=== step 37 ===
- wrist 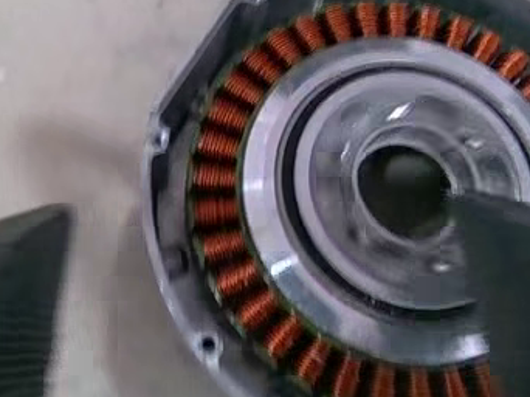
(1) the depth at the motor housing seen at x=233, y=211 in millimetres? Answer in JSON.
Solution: {"value_mm": 102}
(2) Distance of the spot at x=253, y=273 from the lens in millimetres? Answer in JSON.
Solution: {"value_mm": 99}
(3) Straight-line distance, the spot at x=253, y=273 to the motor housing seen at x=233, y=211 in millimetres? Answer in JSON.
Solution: {"value_mm": 11}
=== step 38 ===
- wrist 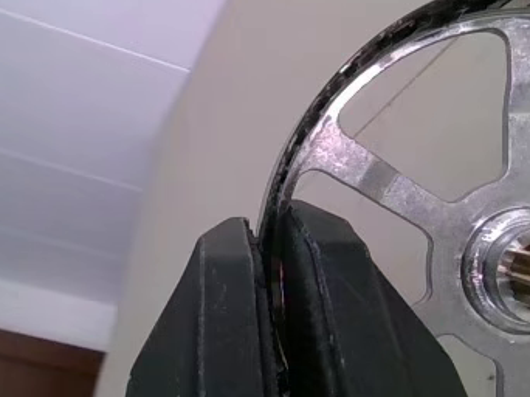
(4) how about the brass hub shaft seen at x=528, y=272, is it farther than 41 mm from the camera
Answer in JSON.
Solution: {"value": true}
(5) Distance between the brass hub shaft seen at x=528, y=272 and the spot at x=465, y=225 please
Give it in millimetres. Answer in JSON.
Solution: {"value_mm": 11}
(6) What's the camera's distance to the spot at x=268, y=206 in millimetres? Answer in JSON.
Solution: {"value_mm": 87}
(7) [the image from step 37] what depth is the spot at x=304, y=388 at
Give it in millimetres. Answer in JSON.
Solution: {"value_mm": 95}
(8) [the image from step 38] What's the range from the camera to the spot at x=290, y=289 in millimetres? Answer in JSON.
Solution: {"value_mm": 82}
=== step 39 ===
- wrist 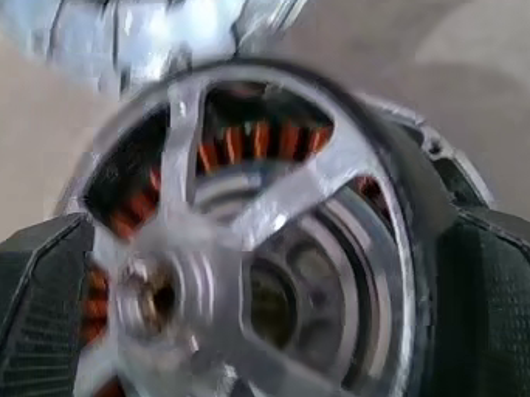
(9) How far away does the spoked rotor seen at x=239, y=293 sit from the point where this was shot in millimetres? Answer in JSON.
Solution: {"value_mm": 97}
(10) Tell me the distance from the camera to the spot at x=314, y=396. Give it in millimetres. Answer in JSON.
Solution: {"value_mm": 89}
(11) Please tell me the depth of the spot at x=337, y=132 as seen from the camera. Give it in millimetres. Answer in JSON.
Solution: {"value_mm": 99}
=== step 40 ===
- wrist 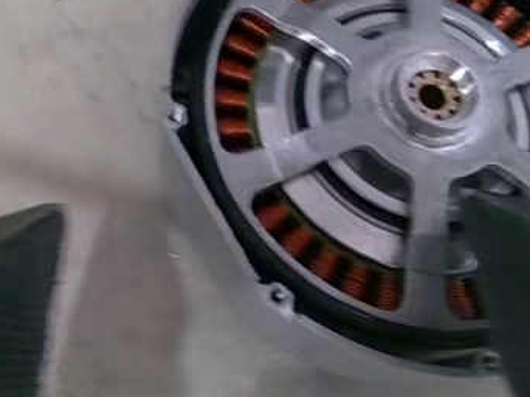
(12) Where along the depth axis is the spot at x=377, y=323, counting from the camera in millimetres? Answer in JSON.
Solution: {"value_mm": 106}
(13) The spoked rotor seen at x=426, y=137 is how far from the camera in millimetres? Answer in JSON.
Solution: {"value_mm": 118}
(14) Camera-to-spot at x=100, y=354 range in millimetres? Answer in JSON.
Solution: {"value_mm": 108}
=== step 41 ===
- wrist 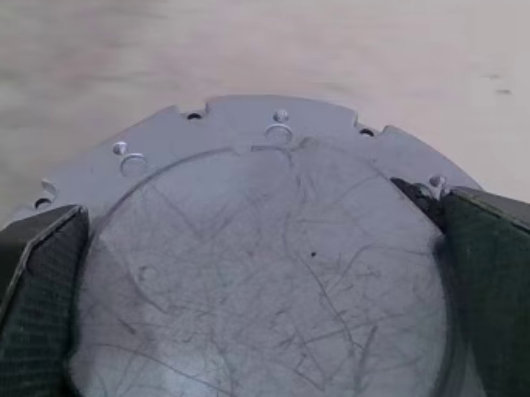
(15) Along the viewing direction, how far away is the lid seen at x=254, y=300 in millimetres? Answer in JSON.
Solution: {"value_mm": 93}
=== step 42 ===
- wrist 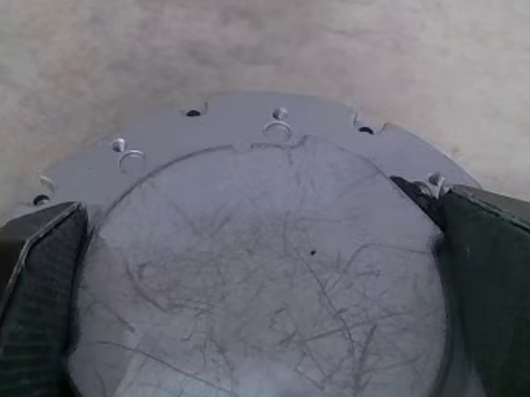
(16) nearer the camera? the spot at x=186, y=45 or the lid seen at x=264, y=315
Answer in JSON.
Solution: {"value": "lid seen at x=264, y=315"}
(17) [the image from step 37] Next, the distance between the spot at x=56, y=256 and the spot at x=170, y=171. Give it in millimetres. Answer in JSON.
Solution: {"value_mm": 25}
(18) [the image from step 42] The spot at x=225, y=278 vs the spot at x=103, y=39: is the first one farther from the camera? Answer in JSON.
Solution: {"value": false}
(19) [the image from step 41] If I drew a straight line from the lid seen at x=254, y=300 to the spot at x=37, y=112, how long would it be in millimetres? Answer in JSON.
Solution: {"value_mm": 89}
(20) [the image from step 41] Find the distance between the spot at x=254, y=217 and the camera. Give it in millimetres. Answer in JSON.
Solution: {"value_mm": 101}
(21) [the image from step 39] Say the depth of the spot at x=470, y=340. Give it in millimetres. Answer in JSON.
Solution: {"value_mm": 85}
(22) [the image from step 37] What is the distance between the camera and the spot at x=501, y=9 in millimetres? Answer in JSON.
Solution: {"value_mm": 119}
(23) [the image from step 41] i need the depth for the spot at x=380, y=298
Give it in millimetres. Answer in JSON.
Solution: {"value_mm": 95}
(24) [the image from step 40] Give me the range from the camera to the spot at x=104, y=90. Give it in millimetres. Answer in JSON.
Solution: {"value_mm": 118}
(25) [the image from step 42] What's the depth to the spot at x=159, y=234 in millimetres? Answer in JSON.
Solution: {"value_mm": 98}
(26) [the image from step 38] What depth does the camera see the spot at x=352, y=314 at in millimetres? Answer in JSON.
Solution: {"value_mm": 68}
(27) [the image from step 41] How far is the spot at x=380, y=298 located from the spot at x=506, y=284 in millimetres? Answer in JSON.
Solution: {"value_mm": 18}
